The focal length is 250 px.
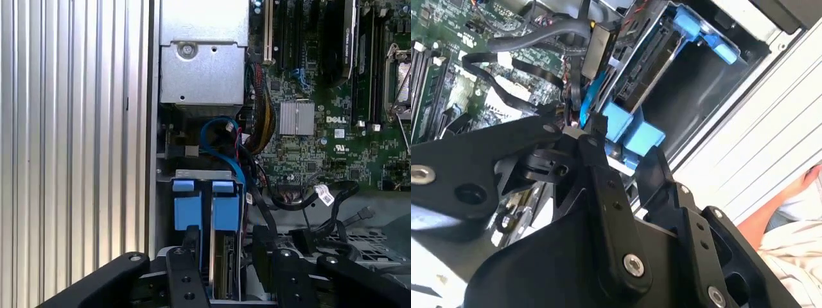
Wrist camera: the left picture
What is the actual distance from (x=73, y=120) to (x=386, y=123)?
0.426 meters

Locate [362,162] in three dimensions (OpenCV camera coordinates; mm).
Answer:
(207, 7, 332)

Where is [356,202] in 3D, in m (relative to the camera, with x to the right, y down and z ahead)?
(0.205, 0.062, 0.344)

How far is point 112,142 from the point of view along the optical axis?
35.9 cm

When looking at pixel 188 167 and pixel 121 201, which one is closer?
pixel 188 167

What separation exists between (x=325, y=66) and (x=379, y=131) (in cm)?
11.6

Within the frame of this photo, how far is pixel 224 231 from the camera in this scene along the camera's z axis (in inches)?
8.10

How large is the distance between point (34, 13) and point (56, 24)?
0.111ft

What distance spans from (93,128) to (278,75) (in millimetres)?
264

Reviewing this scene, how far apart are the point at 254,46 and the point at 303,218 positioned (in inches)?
9.44

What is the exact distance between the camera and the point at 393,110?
12.67 inches

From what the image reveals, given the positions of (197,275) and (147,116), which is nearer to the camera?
(197,275)

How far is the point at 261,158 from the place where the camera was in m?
0.325

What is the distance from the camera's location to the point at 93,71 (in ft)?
1.171

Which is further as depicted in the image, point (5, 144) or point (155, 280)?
point (5, 144)

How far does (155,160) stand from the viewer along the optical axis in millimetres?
187

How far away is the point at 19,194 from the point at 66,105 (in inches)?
5.74

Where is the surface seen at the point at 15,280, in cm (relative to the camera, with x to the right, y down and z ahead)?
(-27.9, 18.0, 36.7)

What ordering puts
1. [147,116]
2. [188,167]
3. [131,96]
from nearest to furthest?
[147,116], [188,167], [131,96]

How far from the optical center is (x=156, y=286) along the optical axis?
0.329ft

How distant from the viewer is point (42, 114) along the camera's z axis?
358 millimetres

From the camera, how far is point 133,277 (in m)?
0.096

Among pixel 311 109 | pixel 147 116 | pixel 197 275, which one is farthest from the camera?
pixel 311 109
